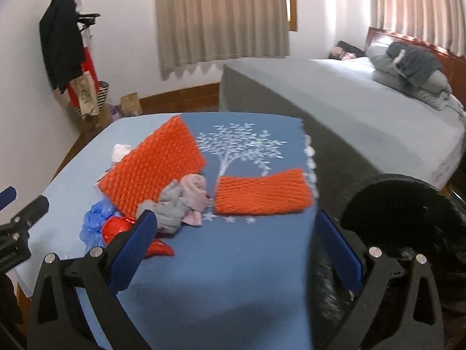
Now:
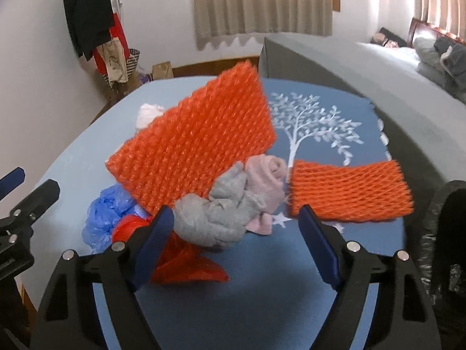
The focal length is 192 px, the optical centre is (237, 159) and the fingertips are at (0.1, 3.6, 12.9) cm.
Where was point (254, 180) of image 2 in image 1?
[185, 190]
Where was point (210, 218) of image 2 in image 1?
[156, 210]
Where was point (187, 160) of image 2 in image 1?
[145, 181]
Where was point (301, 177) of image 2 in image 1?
[222, 187]
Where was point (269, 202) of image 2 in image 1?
[196, 203]
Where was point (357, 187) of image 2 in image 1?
[266, 190]
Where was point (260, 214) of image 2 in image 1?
[191, 211]
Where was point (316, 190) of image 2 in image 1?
[233, 195]
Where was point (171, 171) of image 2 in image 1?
[136, 188]
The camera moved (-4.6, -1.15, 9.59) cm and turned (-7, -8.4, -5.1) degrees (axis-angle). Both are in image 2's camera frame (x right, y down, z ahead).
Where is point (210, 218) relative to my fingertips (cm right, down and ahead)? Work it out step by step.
Same point in image 1: (156, 210)
Lens distortion: too large to triangulate
Estimated depth ≈ 11.8 cm
Right of the camera ≈ -1.7 cm
Down from the camera ≈ 3.8 cm
Offset = (right, down, depth) − fingertips = (-1.7, 3.8, 11.8) − (0.1, 3.6, 12.9) = (-1.8, 0.2, -1.1) cm
Would the fingertips close on that exact spot? yes
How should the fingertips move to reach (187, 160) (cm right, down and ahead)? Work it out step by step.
Same point in image 1: (145, 181)
Lens distortion: too large to triangulate
Estimated depth ≈ 14.3 cm
Right of the camera = (x − centre x) × depth / focal length = (187 − 237) × 14.3 / 192 = -3.7 cm
Down from the camera = (y − centre y) × depth / focal length = (160 − 159) × 14.3 / 192 = 0.1 cm
Offset = (right, down, depth) − fingertips = (-3.7, 0.1, 14.3) − (0.1, 3.6, 12.9) = (-3.8, -3.5, 1.4) cm
Would the fingertips close on that exact spot? no
